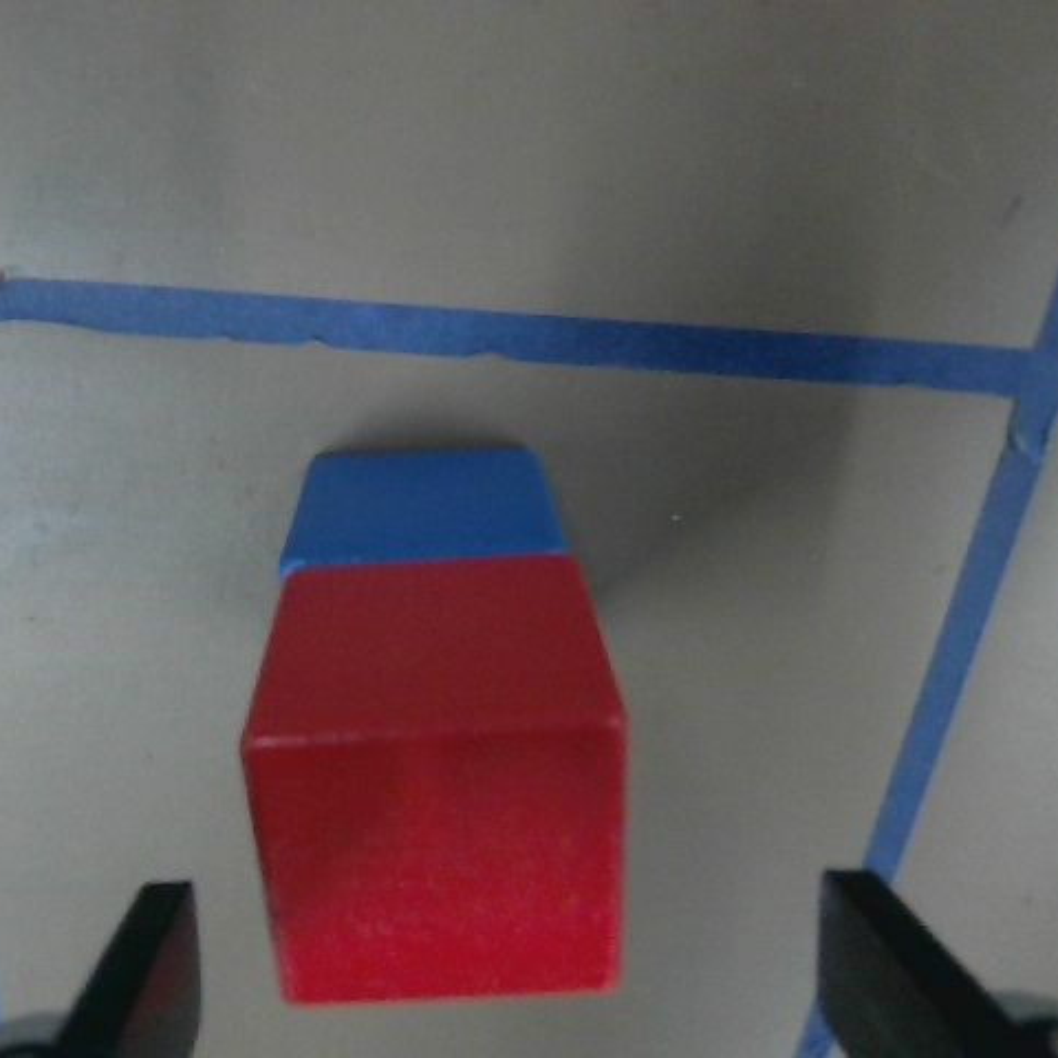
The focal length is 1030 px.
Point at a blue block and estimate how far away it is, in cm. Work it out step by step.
Location: (393, 505)
Edges: (295, 516), (548, 494)
Size in pixels = √((548 - 295)² + (516 - 494)²) = 254 px
Actual size ≈ 4.8 cm
Distance = focal length × actual size / size in pixels = 1030 × 4.8 / 254 = 19.5 cm
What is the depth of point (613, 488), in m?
0.222
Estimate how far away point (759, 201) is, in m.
0.197
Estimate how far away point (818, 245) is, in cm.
20.1
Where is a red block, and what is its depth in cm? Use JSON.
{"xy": [433, 743], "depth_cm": 12.6}
